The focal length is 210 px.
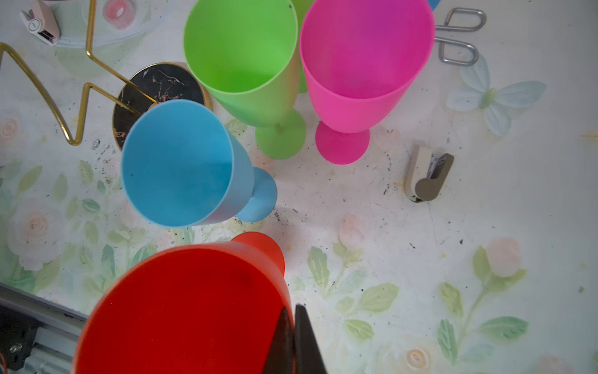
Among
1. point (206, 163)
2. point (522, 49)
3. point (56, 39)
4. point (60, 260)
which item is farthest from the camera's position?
point (56, 39)

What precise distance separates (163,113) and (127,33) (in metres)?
0.349

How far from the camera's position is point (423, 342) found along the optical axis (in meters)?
0.262

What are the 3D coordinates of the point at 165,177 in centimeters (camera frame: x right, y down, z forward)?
(-10.6, -1.6, 17.3)

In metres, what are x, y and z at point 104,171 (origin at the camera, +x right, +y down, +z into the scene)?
(-0.307, -0.041, 0.341)

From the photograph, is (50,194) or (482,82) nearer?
(482,82)

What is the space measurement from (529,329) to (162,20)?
0.669 m

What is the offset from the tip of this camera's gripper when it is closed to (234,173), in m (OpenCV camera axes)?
(-0.038, -0.066, 0.044)

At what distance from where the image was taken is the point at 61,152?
0.355m

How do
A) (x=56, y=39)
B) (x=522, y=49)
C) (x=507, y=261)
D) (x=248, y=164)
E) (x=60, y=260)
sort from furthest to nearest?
(x=56, y=39)
(x=60, y=260)
(x=522, y=49)
(x=507, y=261)
(x=248, y=164)

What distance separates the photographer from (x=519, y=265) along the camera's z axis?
25.6 cm

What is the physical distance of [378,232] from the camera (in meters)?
0.280

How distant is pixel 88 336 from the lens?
3.09 inches

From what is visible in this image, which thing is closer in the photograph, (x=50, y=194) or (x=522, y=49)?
(x=522, y=49)

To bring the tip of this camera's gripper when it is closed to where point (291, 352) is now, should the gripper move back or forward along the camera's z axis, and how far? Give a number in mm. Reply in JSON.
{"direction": "back", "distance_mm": 26}

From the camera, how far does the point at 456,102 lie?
0.282 meters

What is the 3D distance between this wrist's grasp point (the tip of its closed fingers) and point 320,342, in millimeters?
226

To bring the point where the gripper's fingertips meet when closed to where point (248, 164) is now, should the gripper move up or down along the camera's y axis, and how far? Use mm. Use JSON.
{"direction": "up", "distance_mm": 75}

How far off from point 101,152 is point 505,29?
0.622 metres

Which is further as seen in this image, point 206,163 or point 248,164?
point 206,163

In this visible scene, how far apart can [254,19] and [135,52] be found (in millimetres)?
310

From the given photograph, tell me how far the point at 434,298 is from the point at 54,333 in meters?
0.556

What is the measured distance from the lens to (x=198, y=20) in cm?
15.5

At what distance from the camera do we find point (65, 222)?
34.1 cm

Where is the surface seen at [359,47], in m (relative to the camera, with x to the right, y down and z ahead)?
(0.058, -0.123, 0.183)

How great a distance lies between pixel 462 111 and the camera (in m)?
0.280

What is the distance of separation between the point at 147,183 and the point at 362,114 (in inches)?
6.54
